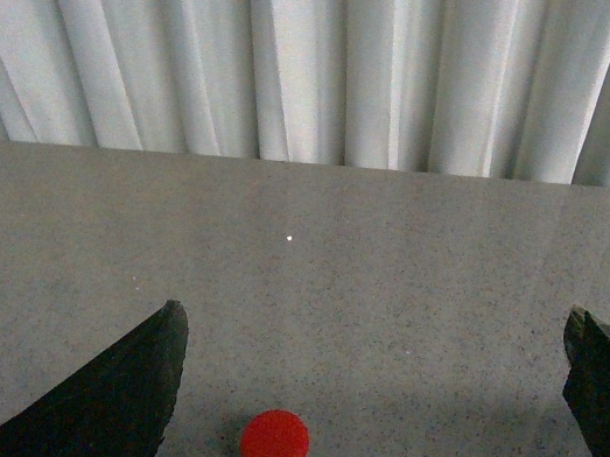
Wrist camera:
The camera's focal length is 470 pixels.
Lining the jaws up with the round red cap seen at (274, 447) requires a translation of 39 mm left and 163 mm down.
To be level with the round red cap seen at (274, 447), the gripper must still advance 79 mm.
